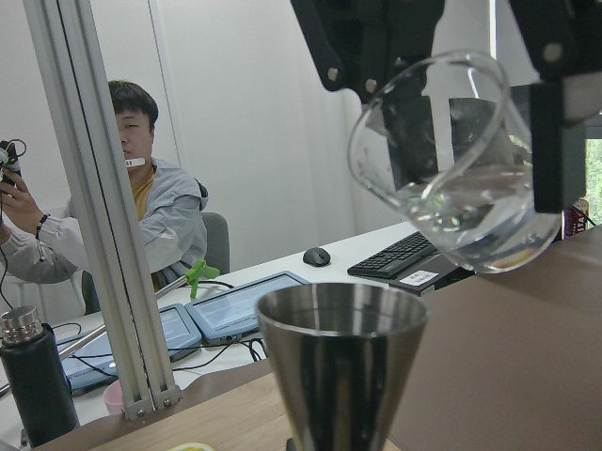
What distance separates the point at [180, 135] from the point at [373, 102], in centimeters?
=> Close to 240.4 cm.
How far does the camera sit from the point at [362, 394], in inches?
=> 7.8 in from the camera.
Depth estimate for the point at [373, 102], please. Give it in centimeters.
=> 15.6 cm or so.
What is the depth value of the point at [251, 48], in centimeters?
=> 254.0 cm or so.
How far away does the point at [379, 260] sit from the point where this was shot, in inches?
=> Roughly 47.8 in from the viewpoint.
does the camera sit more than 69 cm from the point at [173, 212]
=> Yes.
